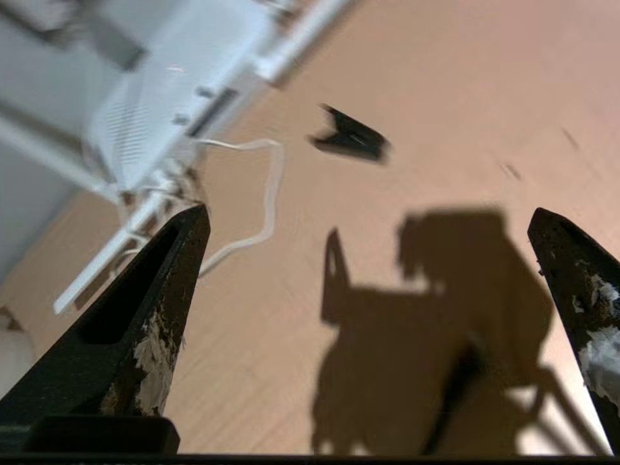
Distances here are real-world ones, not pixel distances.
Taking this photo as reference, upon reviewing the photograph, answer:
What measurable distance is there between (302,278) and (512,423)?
175 millimetres

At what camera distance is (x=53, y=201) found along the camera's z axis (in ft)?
1.559

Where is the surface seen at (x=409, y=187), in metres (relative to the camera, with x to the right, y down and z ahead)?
(0.074, -0.033, 0.309)

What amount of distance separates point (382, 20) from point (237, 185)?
197 millimetres

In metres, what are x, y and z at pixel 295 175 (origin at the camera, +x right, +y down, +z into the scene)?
(-0.012, -0.049, 0.371)

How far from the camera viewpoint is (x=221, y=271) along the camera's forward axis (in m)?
0.383

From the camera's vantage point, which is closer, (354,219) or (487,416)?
(487,416)

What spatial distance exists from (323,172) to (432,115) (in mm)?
99

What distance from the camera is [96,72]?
40.8 cm

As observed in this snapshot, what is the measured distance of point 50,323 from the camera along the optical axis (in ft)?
1.542

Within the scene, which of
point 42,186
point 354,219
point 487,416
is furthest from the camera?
point 42,186

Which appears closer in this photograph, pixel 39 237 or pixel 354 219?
pixel 354 219

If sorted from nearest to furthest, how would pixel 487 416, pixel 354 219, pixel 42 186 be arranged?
pixel 487 416, pixel 354 219, pixel 42 186

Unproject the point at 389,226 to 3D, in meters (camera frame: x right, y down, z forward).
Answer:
(0.059, -0.004, 0.308)

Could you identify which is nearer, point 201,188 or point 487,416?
point 487,416

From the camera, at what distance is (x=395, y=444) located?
0.258 metres

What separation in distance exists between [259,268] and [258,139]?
126 millimetres

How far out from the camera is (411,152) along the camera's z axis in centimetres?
31.7

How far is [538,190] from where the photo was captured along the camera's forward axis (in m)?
0.259

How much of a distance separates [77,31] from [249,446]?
37.3cm

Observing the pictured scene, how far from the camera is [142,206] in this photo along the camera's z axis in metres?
0.440

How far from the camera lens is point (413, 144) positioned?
31.9cm

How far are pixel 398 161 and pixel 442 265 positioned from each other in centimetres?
9.0
